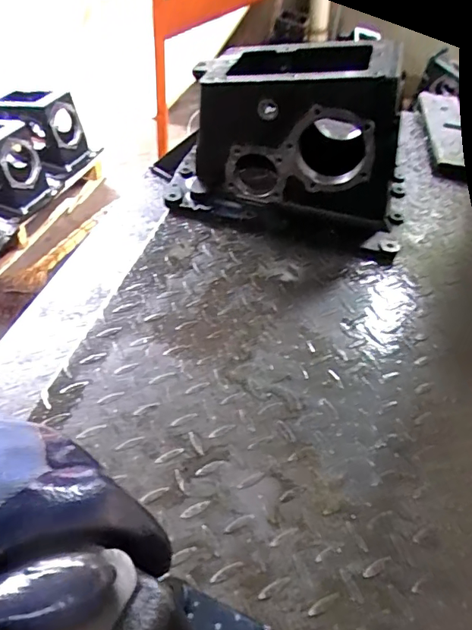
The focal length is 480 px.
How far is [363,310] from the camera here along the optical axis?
639mm

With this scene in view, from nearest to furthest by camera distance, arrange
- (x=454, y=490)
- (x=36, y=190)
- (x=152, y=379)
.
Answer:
1. (x=454, y=490)
2. (x=152, y=379)
3. (x=36, y=190)

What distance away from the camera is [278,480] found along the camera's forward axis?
1.559ft

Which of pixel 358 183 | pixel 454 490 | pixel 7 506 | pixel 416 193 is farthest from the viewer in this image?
pixel 416 193

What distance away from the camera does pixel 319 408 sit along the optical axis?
53.6cm

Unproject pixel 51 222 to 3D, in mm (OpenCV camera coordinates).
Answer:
(-606, -305, 1569)

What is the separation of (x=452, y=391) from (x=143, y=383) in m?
0.361

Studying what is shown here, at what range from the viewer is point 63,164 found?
1713 millimetres

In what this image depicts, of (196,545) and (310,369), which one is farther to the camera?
(310,369)

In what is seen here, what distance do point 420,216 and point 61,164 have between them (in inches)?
52.91

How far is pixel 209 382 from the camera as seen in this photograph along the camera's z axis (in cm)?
54.6

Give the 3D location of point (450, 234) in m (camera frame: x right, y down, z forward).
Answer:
(0.348, -0.130, 0.778)

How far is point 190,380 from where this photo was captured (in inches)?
21.51

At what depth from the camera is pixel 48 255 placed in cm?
147.3

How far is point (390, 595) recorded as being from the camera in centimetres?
41.1

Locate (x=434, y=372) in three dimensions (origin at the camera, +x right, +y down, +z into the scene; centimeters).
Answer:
(24.0, 6.9, 57.9)

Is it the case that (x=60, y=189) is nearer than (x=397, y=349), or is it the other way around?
(x=397, y=349)

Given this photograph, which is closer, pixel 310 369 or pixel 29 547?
pixel 29 547

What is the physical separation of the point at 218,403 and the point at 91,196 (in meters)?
1.380

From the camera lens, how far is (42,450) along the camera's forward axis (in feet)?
0.728

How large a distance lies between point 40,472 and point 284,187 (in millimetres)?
614

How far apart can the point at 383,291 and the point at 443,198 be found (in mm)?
296

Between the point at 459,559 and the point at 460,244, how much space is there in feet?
1.636
